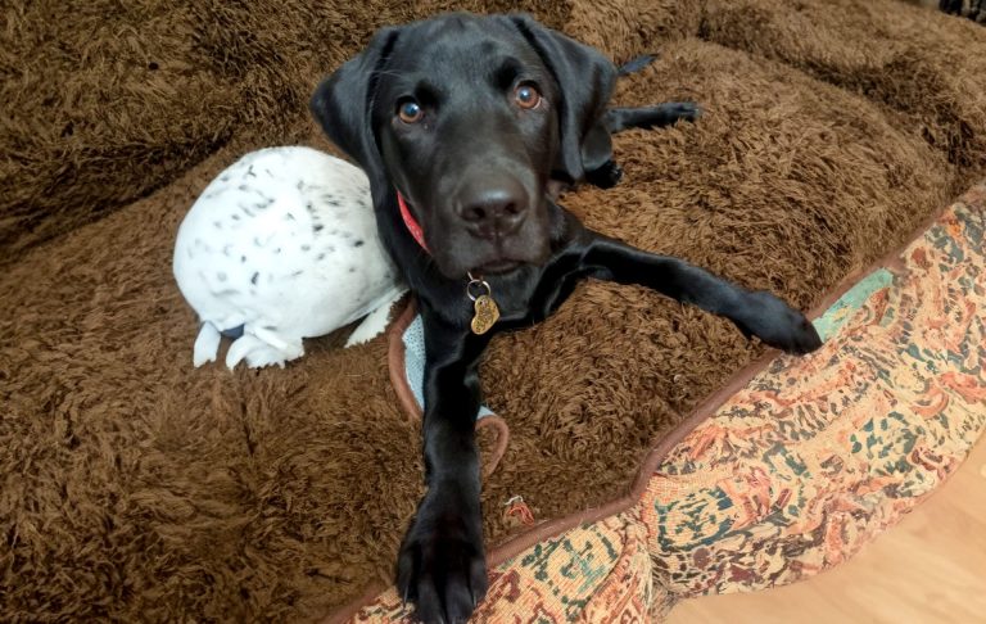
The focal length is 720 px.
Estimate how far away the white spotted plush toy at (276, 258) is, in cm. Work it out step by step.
Endpoints: (178, 288), (406, 288)
True span ≈ 16.0 cm
Span in pixels = 406 - 178 = 228 px
Distance = focal length · true span / span in pixels = 720 · 16.0 / 228 = 50.5 cm
